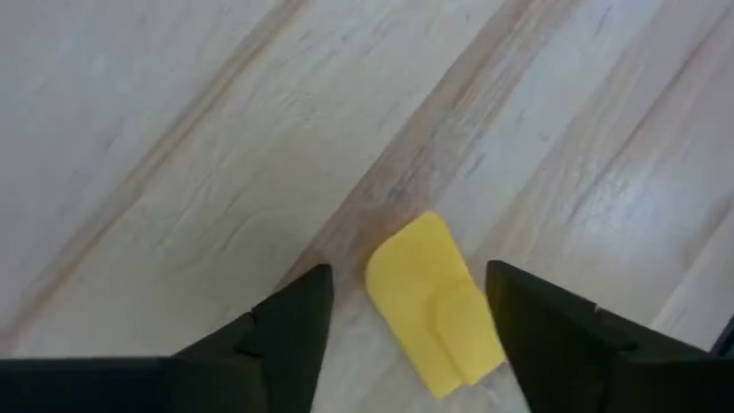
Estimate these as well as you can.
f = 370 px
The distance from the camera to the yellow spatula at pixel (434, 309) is 4in.
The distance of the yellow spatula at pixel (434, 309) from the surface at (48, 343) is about 4in.
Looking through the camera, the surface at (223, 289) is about 4in away.
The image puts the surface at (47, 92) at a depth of 3in.
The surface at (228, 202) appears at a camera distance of 4in.
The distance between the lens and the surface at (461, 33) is 4in.
